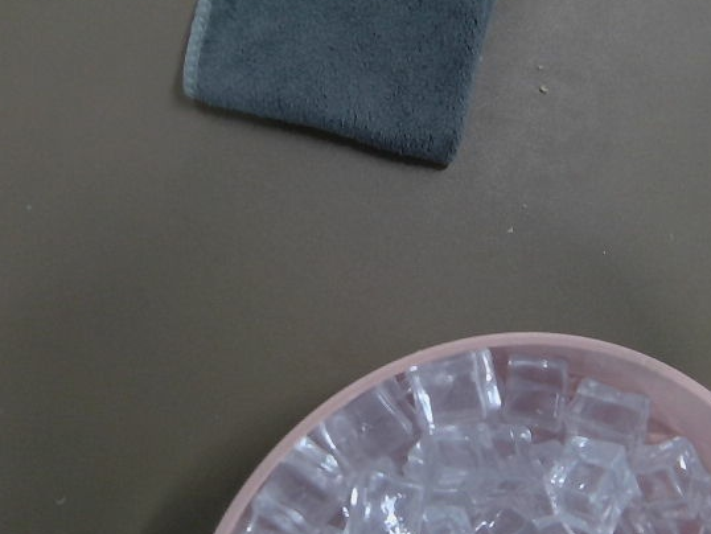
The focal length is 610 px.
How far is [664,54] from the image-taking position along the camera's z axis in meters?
0.293

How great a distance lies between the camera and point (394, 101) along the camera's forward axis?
26.8 cm

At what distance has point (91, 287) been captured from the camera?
0.867 ft

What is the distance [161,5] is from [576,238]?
215 mm

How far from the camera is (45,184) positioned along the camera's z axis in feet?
0.867

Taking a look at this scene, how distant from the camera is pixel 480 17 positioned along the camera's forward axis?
27.1 centimetres

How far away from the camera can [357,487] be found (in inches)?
8.24

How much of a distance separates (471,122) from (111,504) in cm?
23.1

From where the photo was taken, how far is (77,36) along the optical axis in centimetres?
26.8

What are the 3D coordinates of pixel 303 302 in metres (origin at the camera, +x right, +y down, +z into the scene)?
(-0.023, 0.016, 0.272)

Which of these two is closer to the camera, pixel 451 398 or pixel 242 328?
pixel 451 398

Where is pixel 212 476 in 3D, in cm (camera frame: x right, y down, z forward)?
(-6.2, 9.1, 26.5)

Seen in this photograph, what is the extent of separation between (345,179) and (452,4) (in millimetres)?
90

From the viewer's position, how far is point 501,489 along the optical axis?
22.0 cm

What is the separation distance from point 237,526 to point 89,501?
0.112 m

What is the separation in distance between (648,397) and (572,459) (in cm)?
3.5

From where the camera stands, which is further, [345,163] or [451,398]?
[345,163]

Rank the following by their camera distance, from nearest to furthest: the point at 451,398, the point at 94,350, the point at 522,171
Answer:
the point at 451,398, the point at 94,350, the point at 522,171

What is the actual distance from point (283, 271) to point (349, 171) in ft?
0.178

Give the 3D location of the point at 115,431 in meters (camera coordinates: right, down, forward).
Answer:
(-0.102, 0.070, 0.262)

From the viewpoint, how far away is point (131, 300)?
0.871 feet

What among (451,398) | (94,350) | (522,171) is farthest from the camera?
(522,171)
